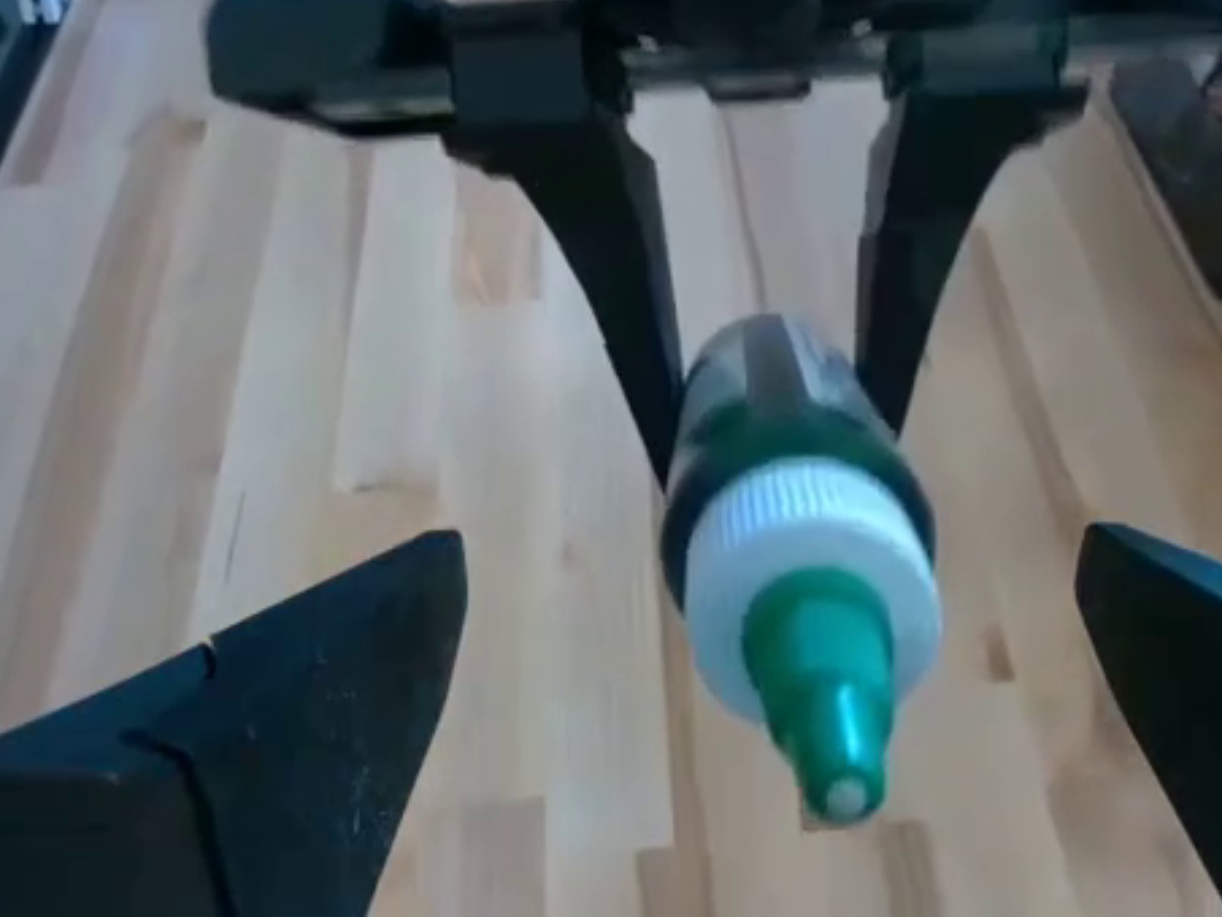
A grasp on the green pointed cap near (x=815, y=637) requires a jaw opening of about 1.2 cm.
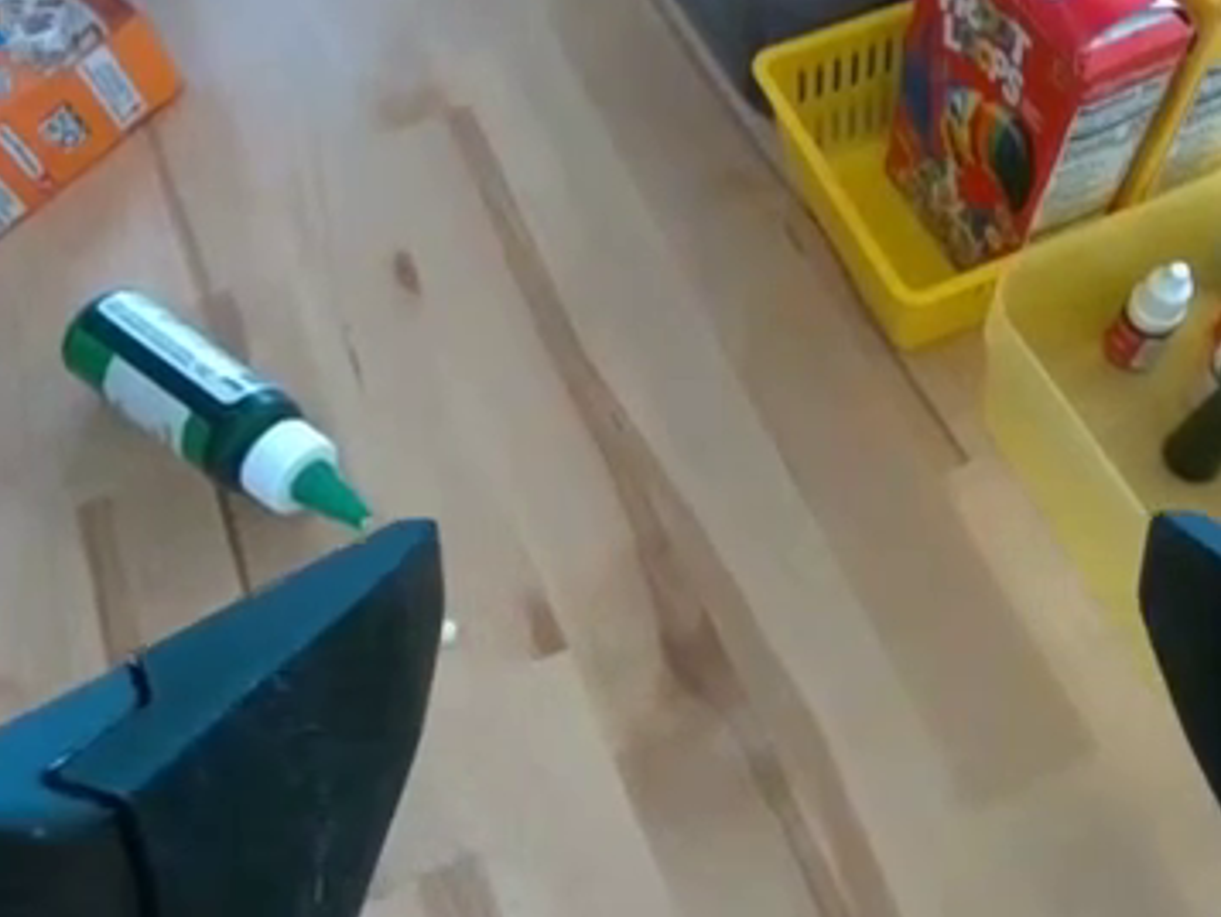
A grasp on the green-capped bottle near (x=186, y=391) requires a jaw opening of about 3.3 cm.
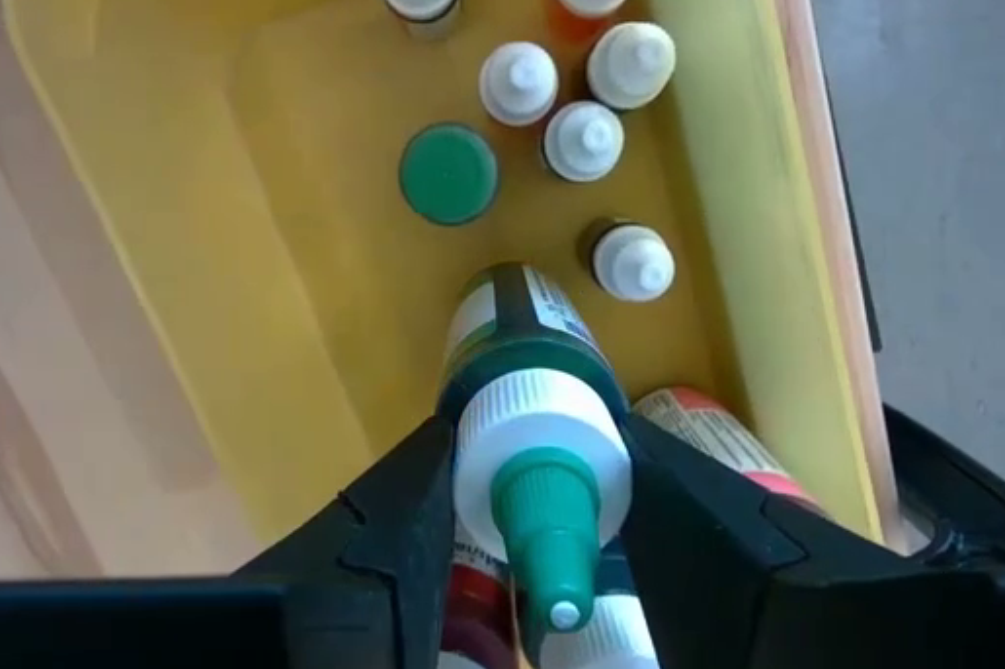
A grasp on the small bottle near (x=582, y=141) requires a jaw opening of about 1.8 cm.
